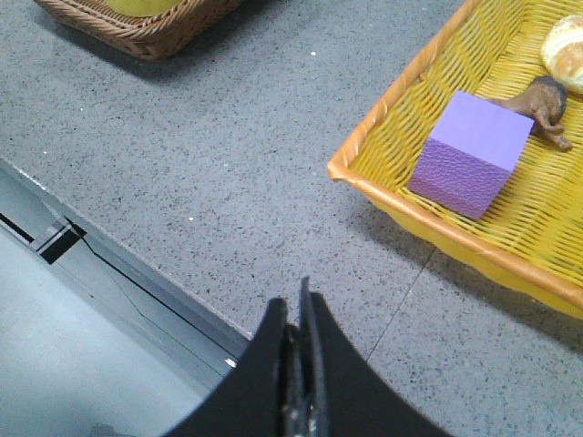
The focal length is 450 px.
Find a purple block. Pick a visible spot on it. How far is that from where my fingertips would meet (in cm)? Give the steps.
Where the fingertips would meet: pixel (300, 330), depth ~ 11.7 cm
Purple block: pixel (475, 146), depth ~ 31.0 cm
Ahead = object depth - fingertip depth = 31.0 - 11.7 = 19.3 cm
Right of the fingertips ~ 12.5 cm
Down from the fingertips ~ -7.4 cm
Total distance = sqrt(ahead**2 + right**2 + down**2) = sqrt(19.3**2 + 12.5**2 + (-7.4)**2) = 24.2 cm
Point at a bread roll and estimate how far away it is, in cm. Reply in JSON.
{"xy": [561, 50], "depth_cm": 41.9}
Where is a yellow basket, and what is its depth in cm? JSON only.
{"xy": [525, 245], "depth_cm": 33.6}
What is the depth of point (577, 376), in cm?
29.5
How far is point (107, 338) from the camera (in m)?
1.157
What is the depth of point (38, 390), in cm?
109.3
